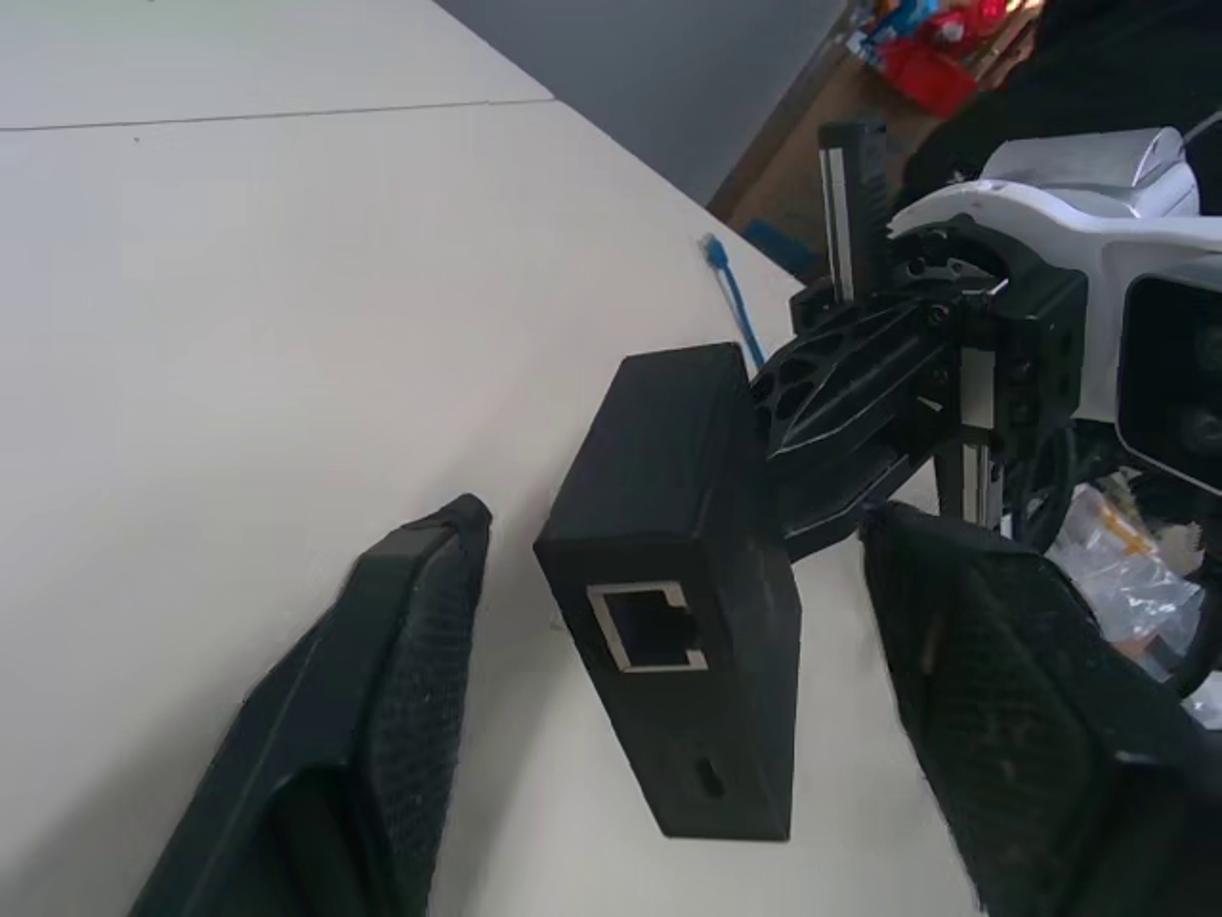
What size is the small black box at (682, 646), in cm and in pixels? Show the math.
Actual span ≈ 7.2 cm
Edges: (619, 370), (727, 837)
Apparent span = √((727 - 619)² + (837 - 370)²) = 479 px
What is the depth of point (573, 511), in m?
0.095
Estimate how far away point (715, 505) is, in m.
0.092
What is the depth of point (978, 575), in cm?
7.3
